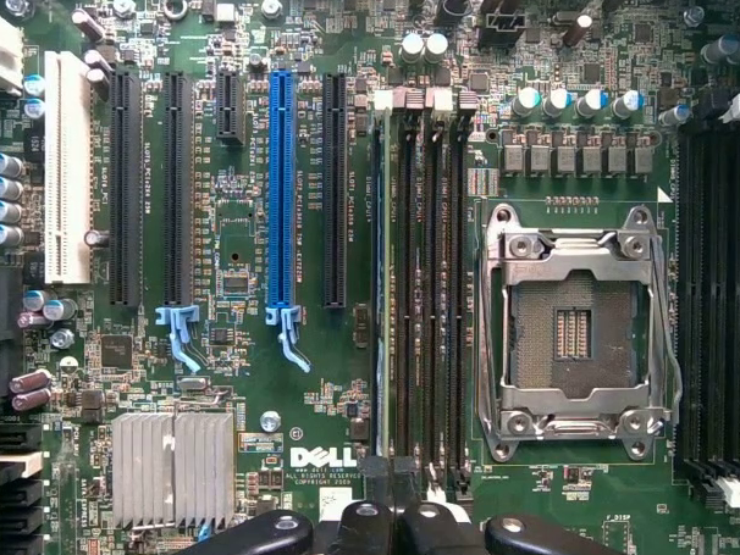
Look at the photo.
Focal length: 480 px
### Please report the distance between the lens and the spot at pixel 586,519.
Approx. 19.5 centimetres

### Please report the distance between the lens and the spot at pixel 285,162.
Approx. 18.2 centimetres

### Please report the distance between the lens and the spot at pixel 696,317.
Approx. 19.4 centimetres

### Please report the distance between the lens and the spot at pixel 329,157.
Approx. 18.6 centimetres

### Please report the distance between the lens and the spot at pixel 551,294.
Approx. 19.2 centimetres

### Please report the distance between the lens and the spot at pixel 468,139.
Approx. 19.1 centimetres

